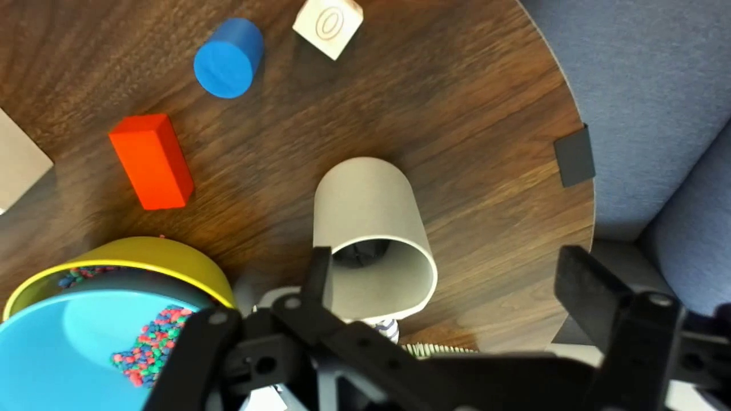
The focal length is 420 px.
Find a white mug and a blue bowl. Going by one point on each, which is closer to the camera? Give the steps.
White mug: pixel (365, 200), depth ≈ 27.3 cm
Blue bowl: pixel (56, 354), depth ≈ 35.6 cm
Comparison: 27.3 < 35.6
Closer: white mug
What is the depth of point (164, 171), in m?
0.284
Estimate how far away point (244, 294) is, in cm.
40.2
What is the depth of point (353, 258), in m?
0.342
